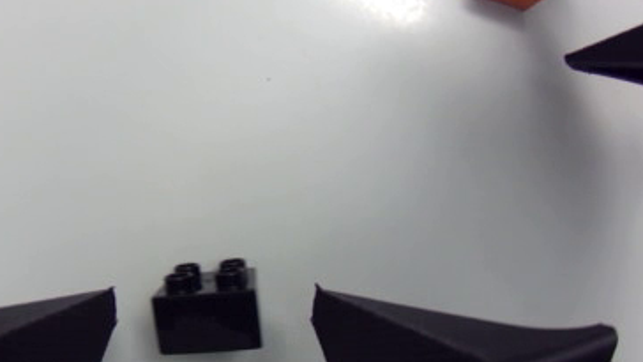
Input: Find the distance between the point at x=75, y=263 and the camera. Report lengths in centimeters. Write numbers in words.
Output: thirteen centimetres
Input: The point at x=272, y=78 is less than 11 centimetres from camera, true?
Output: no
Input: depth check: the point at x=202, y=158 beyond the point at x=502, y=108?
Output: no
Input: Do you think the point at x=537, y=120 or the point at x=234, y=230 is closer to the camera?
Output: the point at x=234, y=230
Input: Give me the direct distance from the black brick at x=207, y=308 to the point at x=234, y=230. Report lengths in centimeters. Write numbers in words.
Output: three centimetres
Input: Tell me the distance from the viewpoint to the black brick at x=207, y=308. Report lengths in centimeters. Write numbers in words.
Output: eleven centimetres
